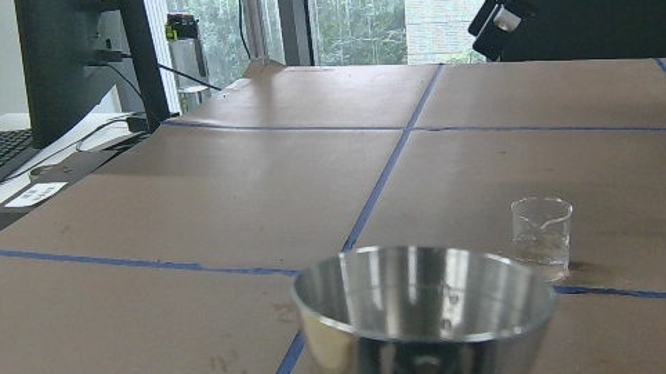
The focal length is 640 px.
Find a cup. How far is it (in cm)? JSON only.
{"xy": [542, 236], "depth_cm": 53.7}
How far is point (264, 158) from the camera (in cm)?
87.2
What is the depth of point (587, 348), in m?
0.458
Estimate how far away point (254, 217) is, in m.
0.701
